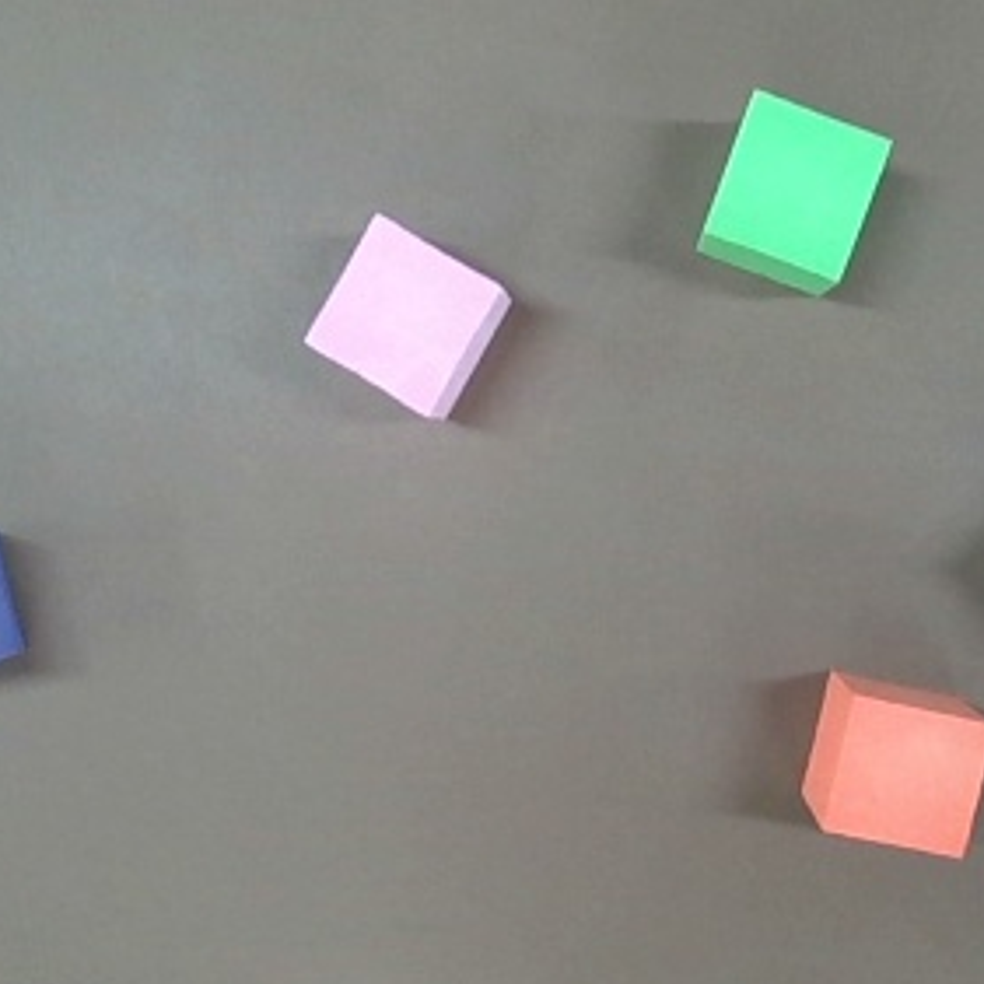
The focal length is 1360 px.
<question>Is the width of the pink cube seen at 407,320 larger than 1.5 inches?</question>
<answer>yep</answer>
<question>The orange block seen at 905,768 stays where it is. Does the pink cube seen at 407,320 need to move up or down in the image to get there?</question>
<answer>down</answer>
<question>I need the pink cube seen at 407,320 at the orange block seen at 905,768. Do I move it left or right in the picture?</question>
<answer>right</answer>
